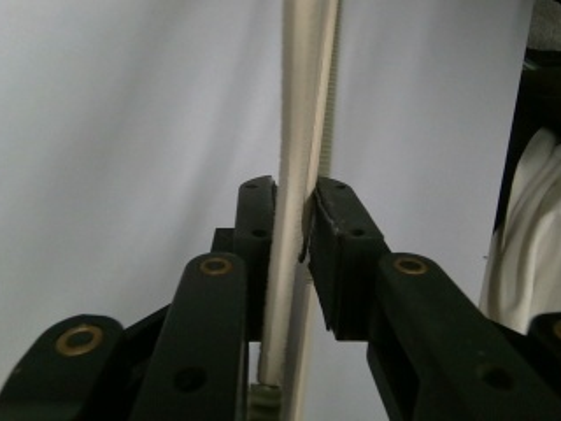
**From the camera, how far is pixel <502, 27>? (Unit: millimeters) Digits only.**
230

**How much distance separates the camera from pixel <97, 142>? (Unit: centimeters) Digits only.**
14.5

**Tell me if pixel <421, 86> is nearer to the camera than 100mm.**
No

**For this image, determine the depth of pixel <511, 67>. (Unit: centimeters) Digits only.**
22.4

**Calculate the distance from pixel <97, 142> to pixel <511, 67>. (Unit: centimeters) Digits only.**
22.7

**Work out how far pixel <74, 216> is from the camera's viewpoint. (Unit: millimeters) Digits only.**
136

